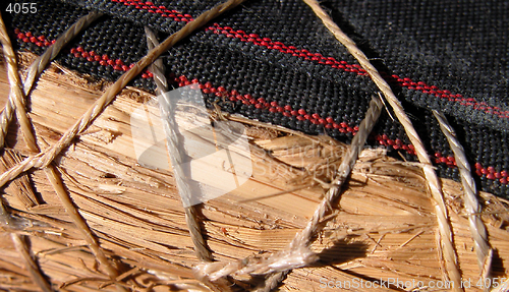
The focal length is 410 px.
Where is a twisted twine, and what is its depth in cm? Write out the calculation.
Pixel: (175, 149)
Edges: (147, 26), (202, 258)
Span in pixels = sqrt((202 - 147)^2 + (258 - 26)^2) = 238 px
True span: about 5.5 cm
Distance = focal length * true span / span in pixels = 410 * 5.5 / 238 = 9.5 cm
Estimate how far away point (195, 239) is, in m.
0.10
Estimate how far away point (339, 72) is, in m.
0.10
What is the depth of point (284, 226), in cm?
9.9
